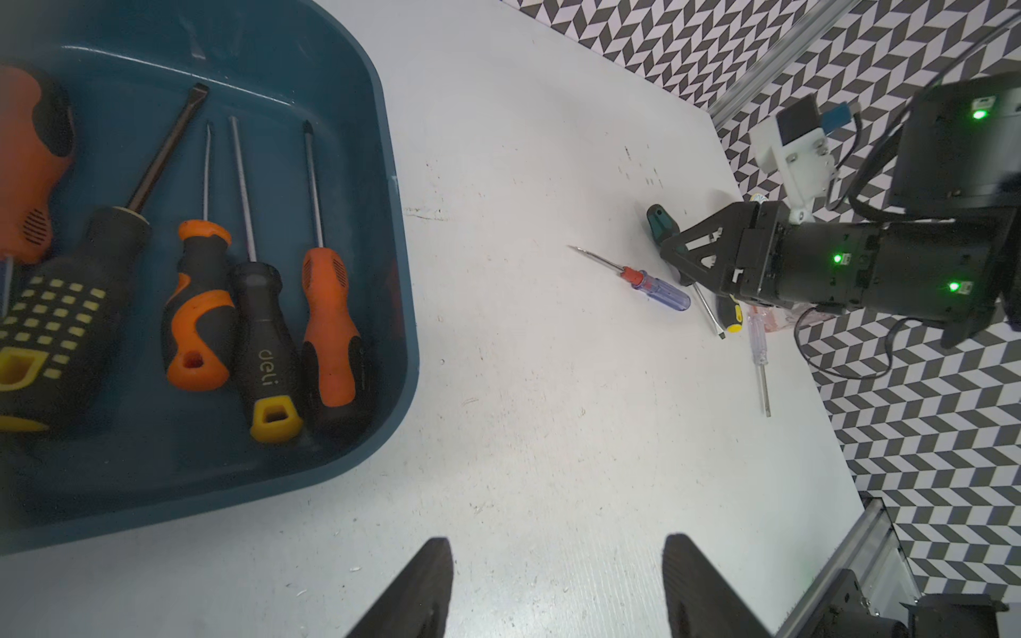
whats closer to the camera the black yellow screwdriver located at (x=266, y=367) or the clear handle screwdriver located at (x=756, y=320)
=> Should be the black yellow screwdriver.
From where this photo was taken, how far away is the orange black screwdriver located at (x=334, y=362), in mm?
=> 183 millimetres.
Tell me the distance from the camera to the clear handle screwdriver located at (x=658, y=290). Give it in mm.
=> About 410 millimetres from the camera.
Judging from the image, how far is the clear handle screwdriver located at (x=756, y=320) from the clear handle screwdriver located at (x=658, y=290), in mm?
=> About 220 millimetres apart.
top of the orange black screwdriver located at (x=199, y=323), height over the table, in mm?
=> Its top is 32 millimetres up.
